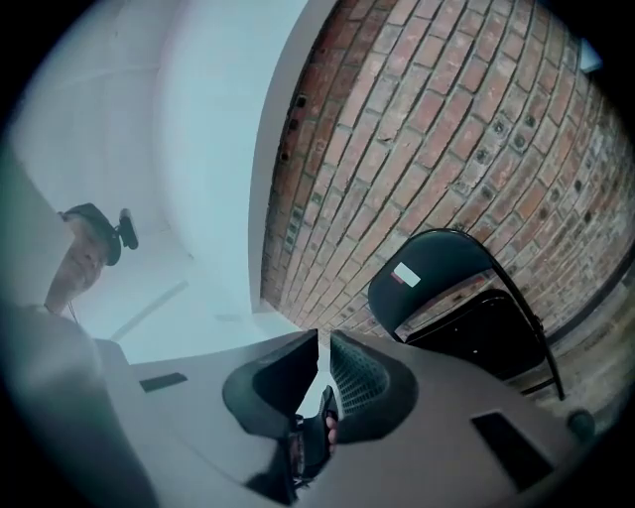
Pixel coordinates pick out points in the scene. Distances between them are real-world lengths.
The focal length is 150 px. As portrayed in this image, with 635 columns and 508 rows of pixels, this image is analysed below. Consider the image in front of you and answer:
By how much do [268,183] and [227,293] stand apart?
1060 millimetres

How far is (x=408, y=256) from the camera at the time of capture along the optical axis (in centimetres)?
38.3

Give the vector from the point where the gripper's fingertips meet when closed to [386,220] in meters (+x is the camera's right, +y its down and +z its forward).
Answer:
(0.193, -0.154, 0.298)

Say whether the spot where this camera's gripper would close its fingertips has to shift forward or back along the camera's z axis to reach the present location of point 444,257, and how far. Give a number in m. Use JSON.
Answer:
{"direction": "forward", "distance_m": 0.210}

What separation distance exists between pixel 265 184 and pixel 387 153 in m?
0.384

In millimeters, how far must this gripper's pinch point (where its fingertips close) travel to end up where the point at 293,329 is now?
1103

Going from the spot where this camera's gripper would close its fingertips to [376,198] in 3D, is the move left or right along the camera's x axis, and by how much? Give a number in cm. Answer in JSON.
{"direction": "right", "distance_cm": 16.0}

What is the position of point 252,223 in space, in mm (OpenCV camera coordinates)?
(-260, -121, 526)

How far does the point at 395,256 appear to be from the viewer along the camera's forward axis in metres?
0.420

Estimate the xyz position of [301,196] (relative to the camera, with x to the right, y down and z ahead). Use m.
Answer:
(-0.073, -0.210, 0.507)

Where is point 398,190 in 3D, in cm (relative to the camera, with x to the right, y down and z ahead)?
(20.1, -17.1, 35.0)

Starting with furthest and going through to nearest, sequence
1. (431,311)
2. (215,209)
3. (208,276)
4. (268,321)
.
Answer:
(208,276)
(268,321)
(215,209)
(431,311)

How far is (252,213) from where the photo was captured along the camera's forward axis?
0.493 metres

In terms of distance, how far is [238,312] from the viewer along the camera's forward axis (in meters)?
1.054

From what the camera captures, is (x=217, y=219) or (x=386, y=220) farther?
(x=217, y=219)

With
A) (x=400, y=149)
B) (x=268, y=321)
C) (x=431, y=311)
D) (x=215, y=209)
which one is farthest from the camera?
(x=268, y=321)

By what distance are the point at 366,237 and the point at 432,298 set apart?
0.282 m

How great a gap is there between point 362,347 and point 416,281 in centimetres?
40.4

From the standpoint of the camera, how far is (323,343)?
1.017 meters

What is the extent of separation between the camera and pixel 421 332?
39.9 cm

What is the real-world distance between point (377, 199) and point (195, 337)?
141.8cm

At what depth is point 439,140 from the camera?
23.9 centimetres

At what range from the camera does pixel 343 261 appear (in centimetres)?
55.5

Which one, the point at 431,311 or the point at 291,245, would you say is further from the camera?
the point at 291,245

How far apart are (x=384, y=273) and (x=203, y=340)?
128.1 centimetres

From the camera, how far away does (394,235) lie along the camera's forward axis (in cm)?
41.3

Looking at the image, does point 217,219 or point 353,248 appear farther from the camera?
point 217,219
